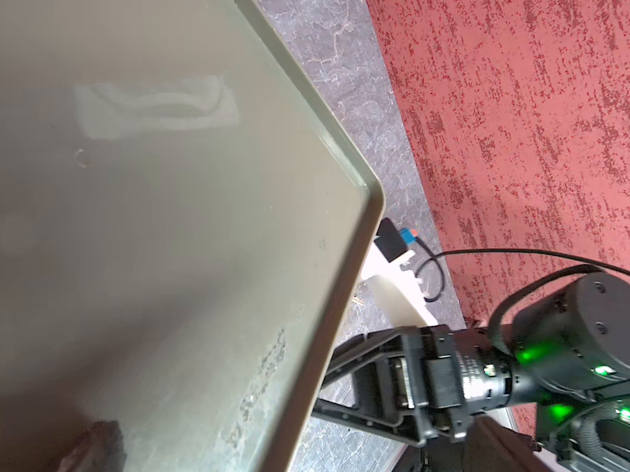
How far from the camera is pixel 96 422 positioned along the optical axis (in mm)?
92

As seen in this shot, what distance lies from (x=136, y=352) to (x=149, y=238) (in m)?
0.03

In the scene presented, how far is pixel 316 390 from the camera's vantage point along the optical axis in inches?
5.52

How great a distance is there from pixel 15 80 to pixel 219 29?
0.258 ft

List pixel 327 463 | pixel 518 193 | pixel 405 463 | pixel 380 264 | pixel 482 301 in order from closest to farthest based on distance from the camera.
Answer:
pixel 380 264, pixel 327 463, pixel 405 463, pixel 518 193, pixel 482 301

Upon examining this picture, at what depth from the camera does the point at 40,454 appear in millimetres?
82

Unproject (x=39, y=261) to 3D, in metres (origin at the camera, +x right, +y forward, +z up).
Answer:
(-0.071, 0.088, -0.006)

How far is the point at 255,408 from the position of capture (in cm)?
12.8

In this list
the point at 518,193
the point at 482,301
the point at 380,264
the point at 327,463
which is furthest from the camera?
the point at 482,301

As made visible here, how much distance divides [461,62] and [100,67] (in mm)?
687

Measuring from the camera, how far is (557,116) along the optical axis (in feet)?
1.98

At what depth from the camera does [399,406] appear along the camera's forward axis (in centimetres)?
23.2

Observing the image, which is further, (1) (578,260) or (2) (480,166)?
(2) (480,166)

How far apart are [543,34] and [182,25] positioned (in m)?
0.64

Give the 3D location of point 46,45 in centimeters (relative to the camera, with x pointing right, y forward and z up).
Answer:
(-7.7, 9.7, 5.1)

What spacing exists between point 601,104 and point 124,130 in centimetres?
68.5

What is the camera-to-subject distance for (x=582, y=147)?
0.59 m

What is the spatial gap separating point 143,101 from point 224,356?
8.5cm

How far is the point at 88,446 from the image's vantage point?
0.08 m

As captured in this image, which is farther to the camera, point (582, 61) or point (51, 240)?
point (582, 61)

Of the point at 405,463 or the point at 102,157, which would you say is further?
the point at 405,463

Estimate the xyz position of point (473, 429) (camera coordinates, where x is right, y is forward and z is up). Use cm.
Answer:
(4.1, 9.7, -4.7)

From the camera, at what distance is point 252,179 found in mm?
143
